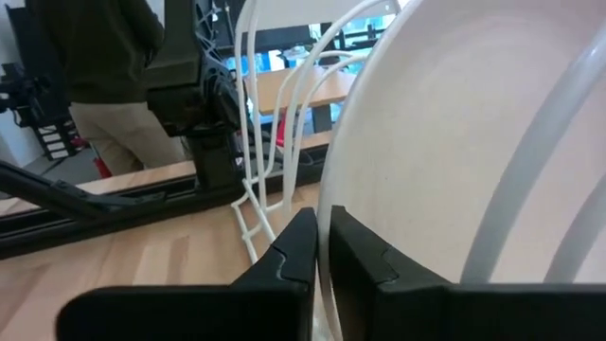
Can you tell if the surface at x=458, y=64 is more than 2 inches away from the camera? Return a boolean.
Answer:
true
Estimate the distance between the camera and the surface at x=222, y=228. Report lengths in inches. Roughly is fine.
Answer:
12 inches
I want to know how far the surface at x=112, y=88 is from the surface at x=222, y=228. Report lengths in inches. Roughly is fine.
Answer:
42 inches
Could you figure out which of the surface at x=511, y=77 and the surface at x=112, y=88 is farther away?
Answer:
the surface at x=112, y=88
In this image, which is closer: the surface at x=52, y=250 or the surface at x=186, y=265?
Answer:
the surface at x=186, y=265
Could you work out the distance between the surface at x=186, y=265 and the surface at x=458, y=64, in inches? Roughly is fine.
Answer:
10 inches
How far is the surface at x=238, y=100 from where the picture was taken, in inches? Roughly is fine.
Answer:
13 inches
